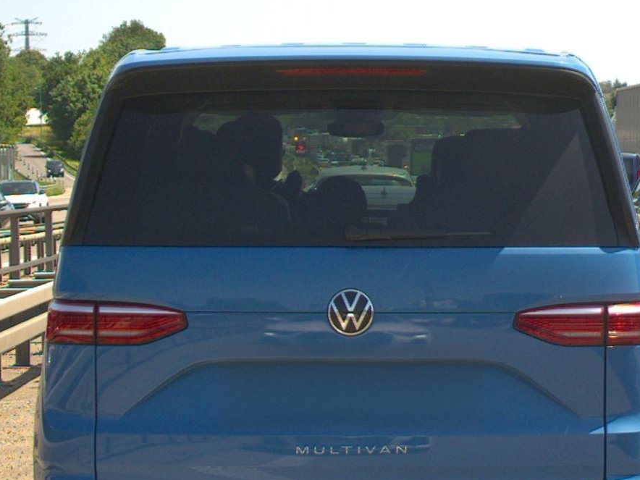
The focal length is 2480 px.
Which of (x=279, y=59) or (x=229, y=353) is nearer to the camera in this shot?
(x=229, y=353)

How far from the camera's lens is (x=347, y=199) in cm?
752

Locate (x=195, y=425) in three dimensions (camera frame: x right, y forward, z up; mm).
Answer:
(-352, 7038, -521)

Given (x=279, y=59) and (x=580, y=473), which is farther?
(x=279, y=59)

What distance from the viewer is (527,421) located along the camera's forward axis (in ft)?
23.0

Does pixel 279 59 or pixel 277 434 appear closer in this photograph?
pixel 277 434

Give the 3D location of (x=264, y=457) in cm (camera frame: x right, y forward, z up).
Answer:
(-15, 697, -61)

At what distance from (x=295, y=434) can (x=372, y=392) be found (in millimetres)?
260

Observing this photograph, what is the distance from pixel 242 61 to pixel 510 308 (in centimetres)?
127

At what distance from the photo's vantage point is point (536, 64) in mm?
7330

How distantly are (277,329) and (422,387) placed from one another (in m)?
0.44

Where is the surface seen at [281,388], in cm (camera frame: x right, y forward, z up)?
(-11, 701, -42)

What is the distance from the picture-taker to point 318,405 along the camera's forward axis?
700cm

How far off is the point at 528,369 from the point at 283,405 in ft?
2.29

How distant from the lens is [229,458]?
700cm

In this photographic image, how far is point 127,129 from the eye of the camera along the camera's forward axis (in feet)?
23.4

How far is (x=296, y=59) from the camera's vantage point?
742cm

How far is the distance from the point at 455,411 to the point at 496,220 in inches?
21.8

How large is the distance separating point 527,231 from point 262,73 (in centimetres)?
87

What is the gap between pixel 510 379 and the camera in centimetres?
699

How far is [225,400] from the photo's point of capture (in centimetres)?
702
